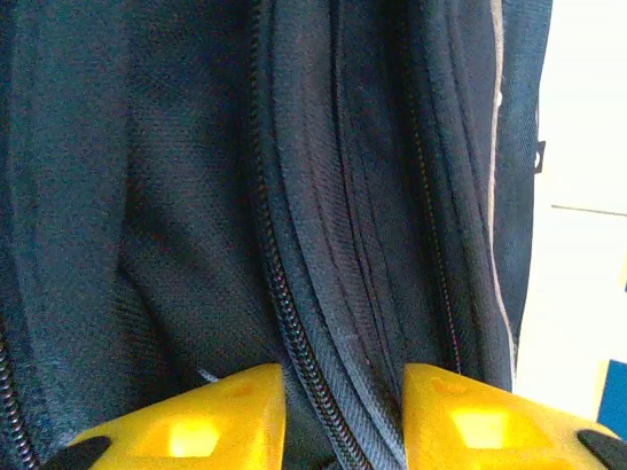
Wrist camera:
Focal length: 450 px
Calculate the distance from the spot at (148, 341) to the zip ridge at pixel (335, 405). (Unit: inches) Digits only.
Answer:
1.5
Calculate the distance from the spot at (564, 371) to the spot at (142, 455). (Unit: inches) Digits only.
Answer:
31.1
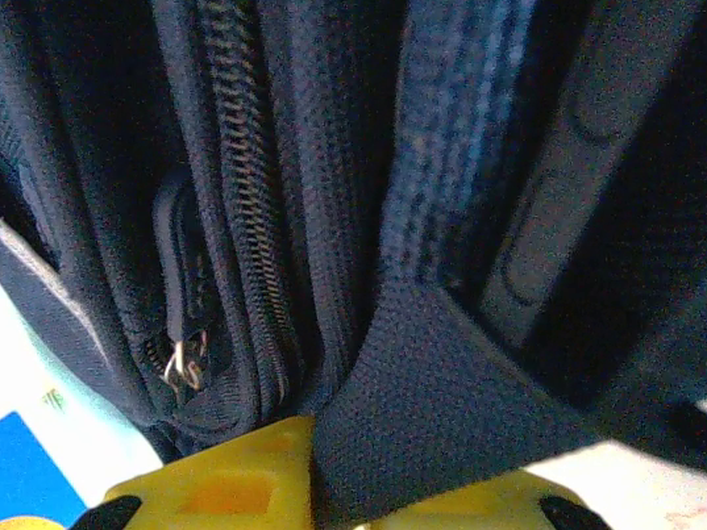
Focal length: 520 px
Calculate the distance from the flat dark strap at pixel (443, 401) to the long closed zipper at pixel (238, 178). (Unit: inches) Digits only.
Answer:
1.4
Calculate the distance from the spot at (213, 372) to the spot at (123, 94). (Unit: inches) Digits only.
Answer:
2.3
